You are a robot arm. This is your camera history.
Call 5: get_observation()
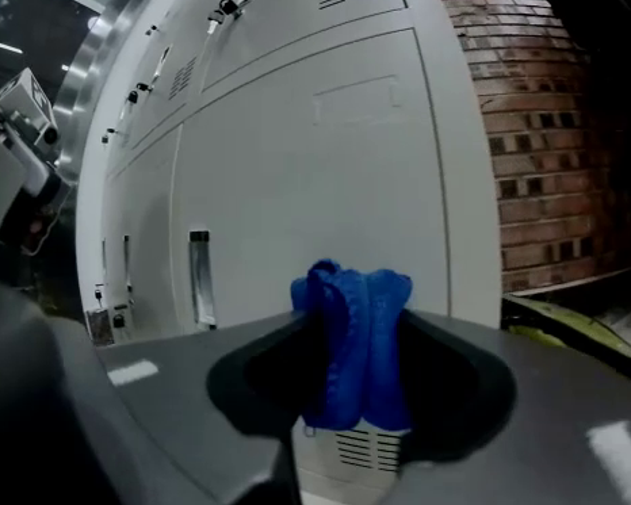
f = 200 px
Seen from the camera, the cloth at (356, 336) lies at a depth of 9 centimeters.
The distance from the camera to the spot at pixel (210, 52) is 21 centimeters.
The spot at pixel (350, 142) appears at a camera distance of 12 centimeters.
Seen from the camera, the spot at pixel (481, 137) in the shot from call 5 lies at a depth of 8 centimeters.
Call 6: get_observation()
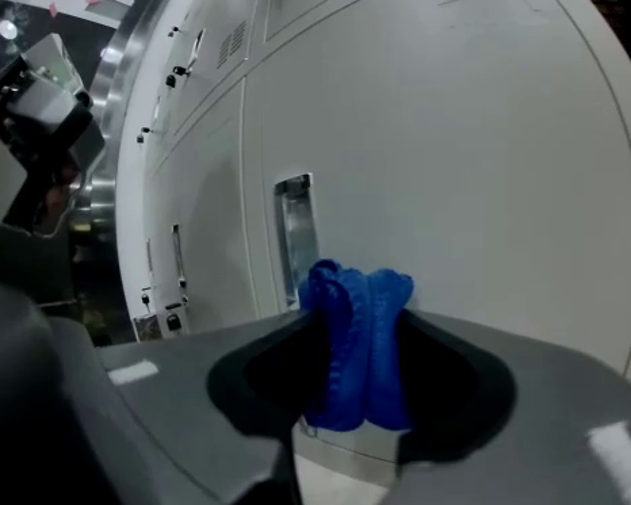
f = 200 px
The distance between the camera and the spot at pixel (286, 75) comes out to 15 centimeters.
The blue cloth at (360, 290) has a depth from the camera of 9 centimeters.
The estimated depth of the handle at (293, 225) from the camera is 16 centimeters.
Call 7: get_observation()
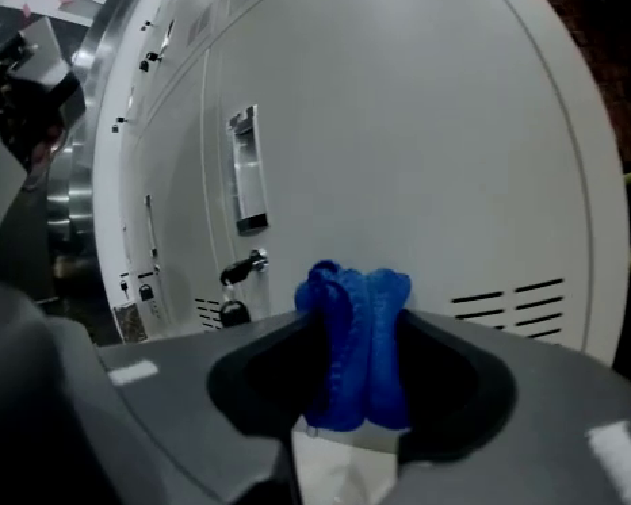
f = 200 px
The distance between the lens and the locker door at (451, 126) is 8 centimeters.
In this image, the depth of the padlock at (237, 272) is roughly 16 centimeters.
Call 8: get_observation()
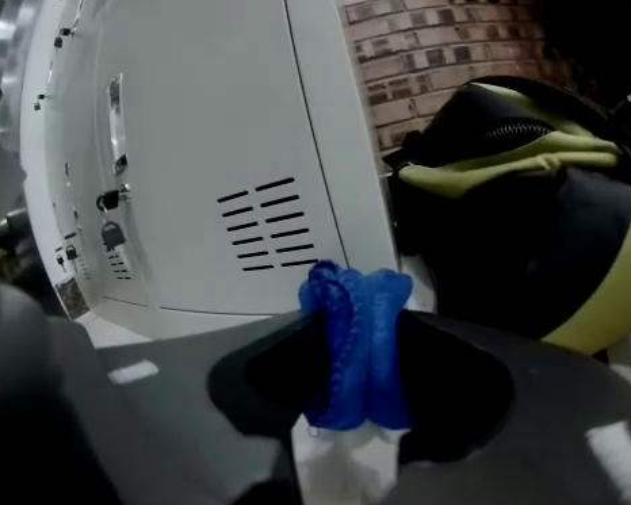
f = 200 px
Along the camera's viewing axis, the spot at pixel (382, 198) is 11 centimeters out.
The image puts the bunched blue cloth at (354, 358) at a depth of 9 centimeters.
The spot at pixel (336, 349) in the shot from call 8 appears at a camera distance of 9 centimeters.
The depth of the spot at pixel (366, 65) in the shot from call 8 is 38 centimeters.
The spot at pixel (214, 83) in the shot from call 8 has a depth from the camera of 11 centimeters.
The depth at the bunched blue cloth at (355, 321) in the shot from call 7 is 9 centimeters.
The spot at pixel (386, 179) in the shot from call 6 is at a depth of 11 centimeters.
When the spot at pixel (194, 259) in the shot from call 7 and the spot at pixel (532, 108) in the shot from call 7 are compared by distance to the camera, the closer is the spot at pixel (532, 108) in the shot from call 7.
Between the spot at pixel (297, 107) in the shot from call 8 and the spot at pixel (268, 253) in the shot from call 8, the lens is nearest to the spot at pixel (297, 107) in the shot from call 8.
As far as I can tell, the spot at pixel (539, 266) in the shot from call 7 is 7 centimeters from the camera.
